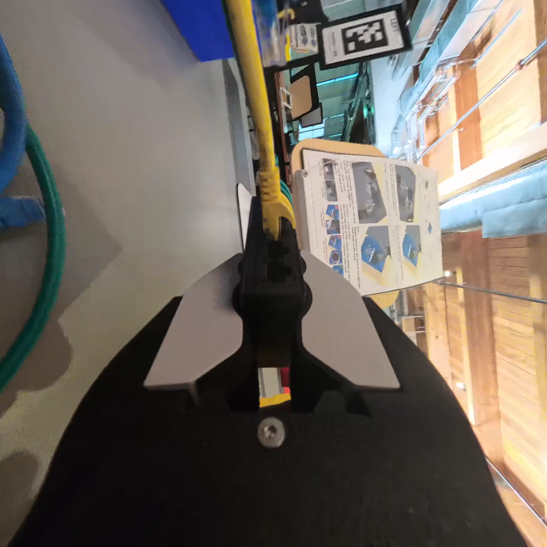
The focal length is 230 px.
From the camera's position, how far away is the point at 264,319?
0.09m

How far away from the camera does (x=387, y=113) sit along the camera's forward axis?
4702 millimetres

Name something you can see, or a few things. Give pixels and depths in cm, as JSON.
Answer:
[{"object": "instruction sheet", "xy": [370, 225], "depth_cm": 47.1}, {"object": "switch", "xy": [272, 284], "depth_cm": 8.5}, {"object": "yellow plug", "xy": [271, 204], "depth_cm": 9.7}]

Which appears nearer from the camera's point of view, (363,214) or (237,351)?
(237,351)

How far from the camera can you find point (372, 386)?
62mm

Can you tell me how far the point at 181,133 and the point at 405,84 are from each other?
6.30m

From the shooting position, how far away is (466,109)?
135.92 inches

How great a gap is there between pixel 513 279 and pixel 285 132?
3.55 metres

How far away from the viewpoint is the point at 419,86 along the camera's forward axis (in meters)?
3.77

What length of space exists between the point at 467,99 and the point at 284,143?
3334 mm

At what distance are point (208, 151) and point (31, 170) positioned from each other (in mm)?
254

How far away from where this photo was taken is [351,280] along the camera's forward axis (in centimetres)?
45.5

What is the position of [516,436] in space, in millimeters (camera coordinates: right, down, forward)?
(3518, 2349, 3317)

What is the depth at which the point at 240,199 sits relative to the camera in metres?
0.46

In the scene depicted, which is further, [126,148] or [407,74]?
[407,74]

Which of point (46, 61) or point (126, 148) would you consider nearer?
point (46, 61)

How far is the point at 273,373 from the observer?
595 mm

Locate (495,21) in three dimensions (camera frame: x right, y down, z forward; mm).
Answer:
(2888, -3269, 2980)
